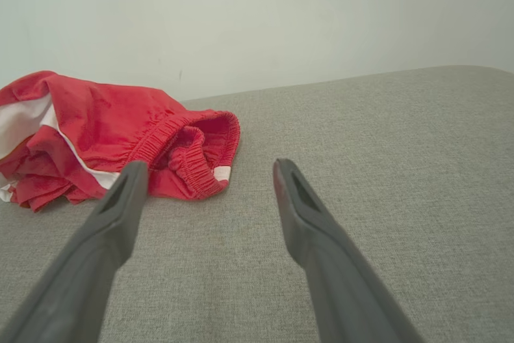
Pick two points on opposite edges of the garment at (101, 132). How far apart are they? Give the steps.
Physical size ≈ 10.6 cm
Edge pixels: (90, 198), (109, 85)
Size in pixels = sqrt((109 - 90)^2 + (198 - 85)^2) = 115 px
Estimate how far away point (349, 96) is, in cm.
39.5
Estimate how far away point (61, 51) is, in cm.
62.1
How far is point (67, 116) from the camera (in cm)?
24.7
